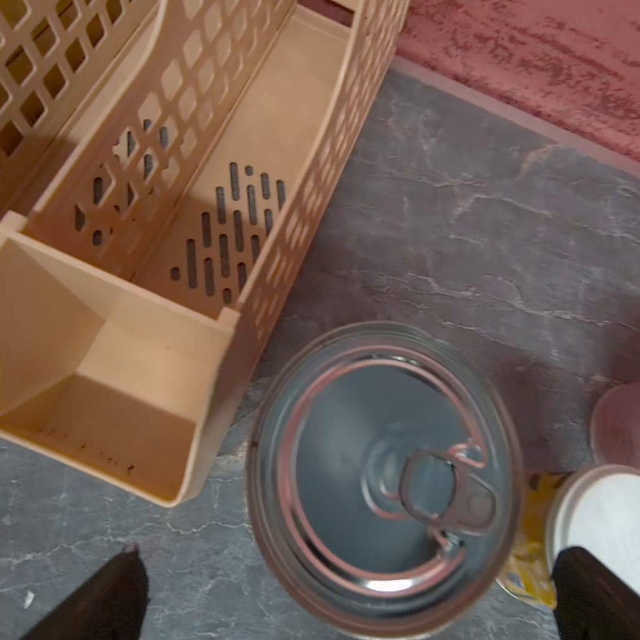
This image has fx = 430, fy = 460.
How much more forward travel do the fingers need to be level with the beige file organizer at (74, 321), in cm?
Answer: 11.7
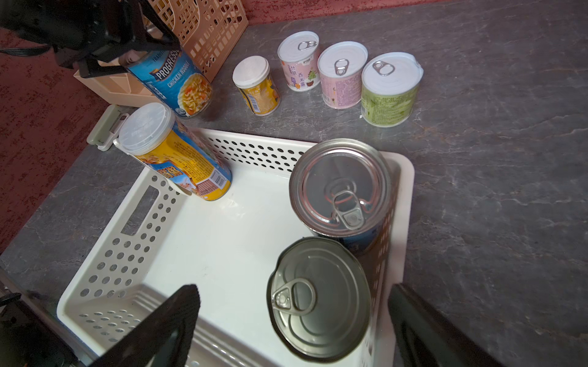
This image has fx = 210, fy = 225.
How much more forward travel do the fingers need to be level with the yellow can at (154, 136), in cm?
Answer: 15.5
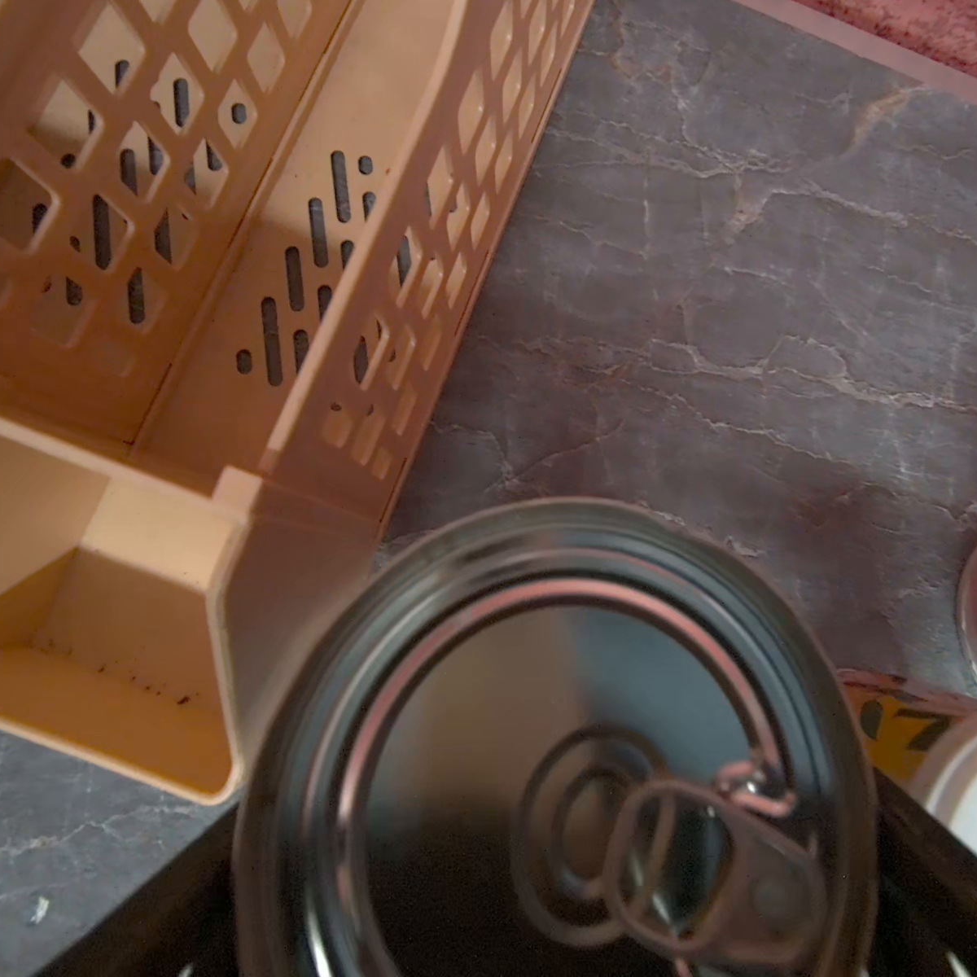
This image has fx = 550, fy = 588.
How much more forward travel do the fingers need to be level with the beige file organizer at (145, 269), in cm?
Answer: 10.2
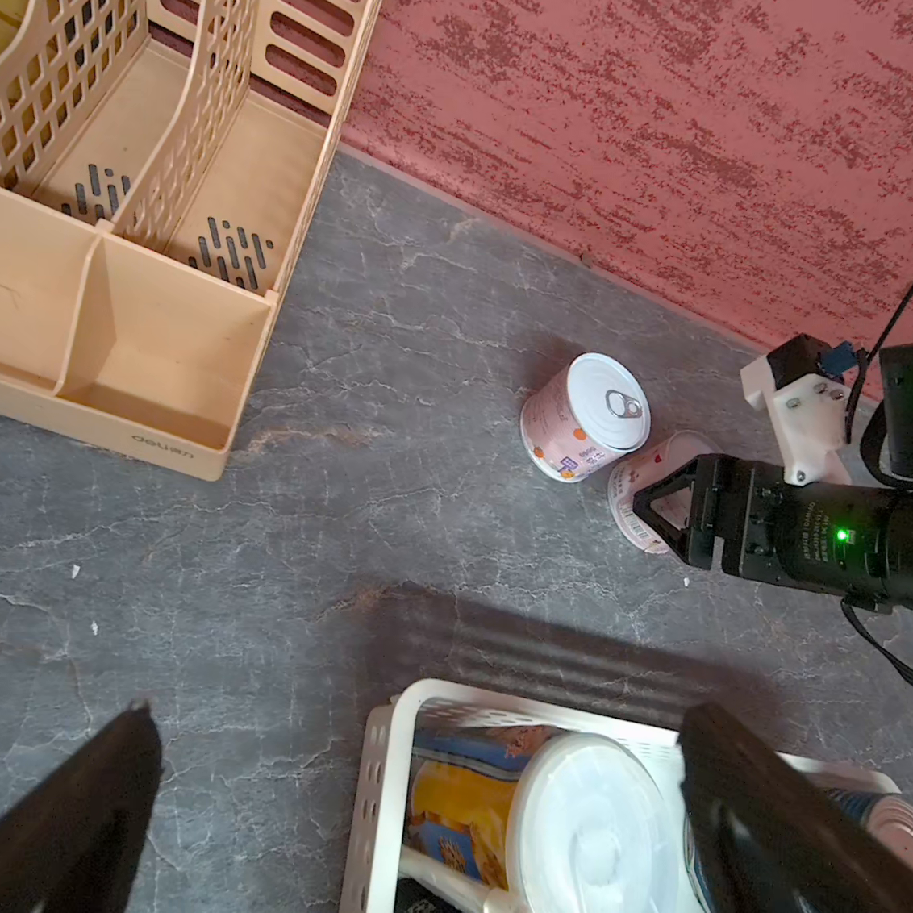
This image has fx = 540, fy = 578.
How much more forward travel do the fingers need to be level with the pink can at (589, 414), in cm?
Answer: 28.6
